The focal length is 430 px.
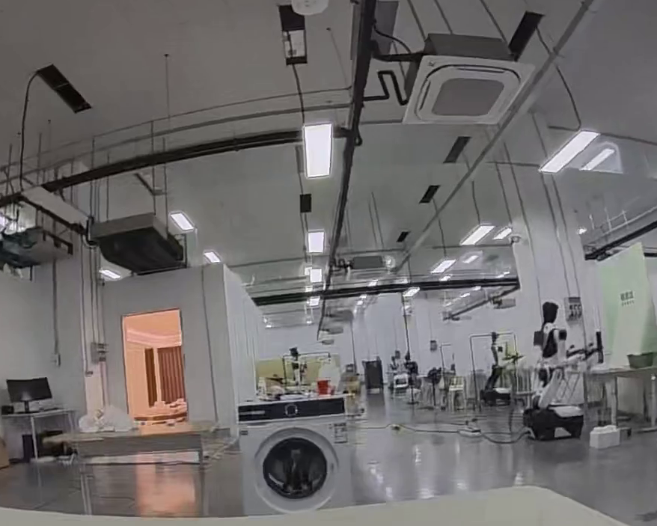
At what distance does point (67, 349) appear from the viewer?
6.163m

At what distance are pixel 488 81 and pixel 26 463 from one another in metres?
7.408

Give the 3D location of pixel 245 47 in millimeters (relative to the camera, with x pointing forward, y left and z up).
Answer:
(5554, 964, 3071)

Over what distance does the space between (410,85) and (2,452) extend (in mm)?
6716

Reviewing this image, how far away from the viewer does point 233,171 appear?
8.740 m

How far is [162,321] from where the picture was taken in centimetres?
749.9

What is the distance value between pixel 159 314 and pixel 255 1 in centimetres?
557.5

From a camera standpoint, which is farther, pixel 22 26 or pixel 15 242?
pixel 15 242

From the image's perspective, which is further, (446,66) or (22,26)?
(22,26)

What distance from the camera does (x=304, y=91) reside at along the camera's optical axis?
6.687 metres

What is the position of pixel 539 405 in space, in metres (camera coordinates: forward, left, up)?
(4.532, -2.568, -1.484)

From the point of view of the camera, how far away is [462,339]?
28.819 feet

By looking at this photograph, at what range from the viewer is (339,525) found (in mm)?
943

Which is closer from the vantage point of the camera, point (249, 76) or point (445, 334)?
point (249, 76)

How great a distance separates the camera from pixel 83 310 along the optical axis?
6.425 m

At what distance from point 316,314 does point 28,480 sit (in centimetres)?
643.1

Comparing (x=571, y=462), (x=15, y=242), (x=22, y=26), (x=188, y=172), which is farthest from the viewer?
(x=188, y=172)

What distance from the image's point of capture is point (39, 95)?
5.134 metres

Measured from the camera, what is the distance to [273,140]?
16.944 feet

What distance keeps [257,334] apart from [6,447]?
5.349m

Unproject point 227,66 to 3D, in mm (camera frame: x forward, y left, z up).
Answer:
(5840, 1285, 2944)

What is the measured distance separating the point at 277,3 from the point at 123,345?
6.102 m

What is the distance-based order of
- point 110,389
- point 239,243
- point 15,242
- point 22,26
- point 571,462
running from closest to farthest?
point 571,462
point 22,26
point 15,242
point 110,389
point 239,243
